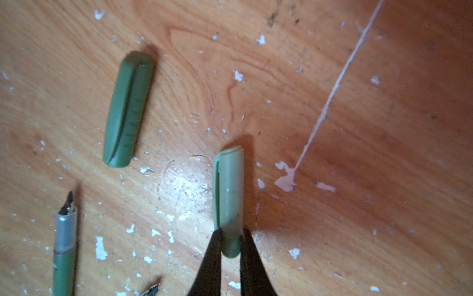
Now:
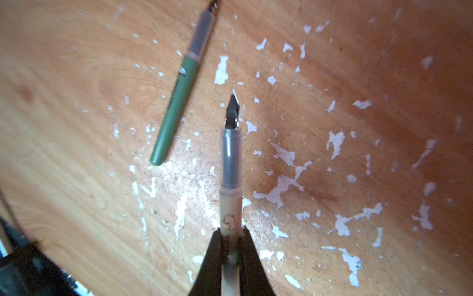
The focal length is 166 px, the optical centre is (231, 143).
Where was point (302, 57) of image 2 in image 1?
[171, 241]
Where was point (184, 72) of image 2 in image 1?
[56, 267]
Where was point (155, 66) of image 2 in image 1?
[41, 241]
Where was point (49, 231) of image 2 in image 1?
out of view
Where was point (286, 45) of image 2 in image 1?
[153, 231]
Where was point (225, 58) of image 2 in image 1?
[100, 238]
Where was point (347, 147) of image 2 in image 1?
out of view
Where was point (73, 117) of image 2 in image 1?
out of view
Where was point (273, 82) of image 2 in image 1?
[149, 261]
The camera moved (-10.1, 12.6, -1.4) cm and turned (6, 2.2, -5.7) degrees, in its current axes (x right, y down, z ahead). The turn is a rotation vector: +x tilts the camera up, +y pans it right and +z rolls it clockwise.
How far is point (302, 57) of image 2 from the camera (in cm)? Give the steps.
In image 1: (171, 241)
Lens distortion: small, but non-square pixels can throw off triangulation
Depth by eye ≈ 11.8 cm
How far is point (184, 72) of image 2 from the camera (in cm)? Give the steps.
In image 1: (56, 267)
Lens distortion: small, but non-square pixels can throw off triangulation
Depth by eye ≈ 11.7 cm
